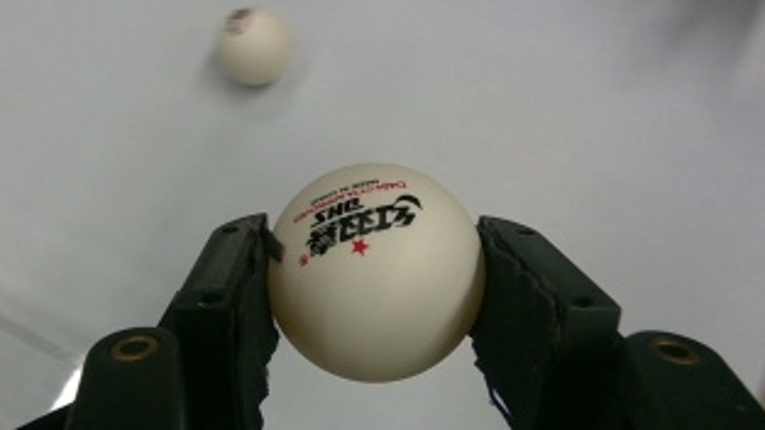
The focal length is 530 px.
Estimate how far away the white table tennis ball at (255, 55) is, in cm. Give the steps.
True span ≈ 3.7 cm
Endpoints: (255, 8), (255, 84)
Apparent span = 84 - 8 = 76 px
Distance from the camera = focal length × true span / apparent span = 530 × 3.7 / 76 = 25.8 cm
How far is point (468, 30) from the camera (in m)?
0.31
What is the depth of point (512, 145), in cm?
29.7
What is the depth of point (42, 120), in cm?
29.7
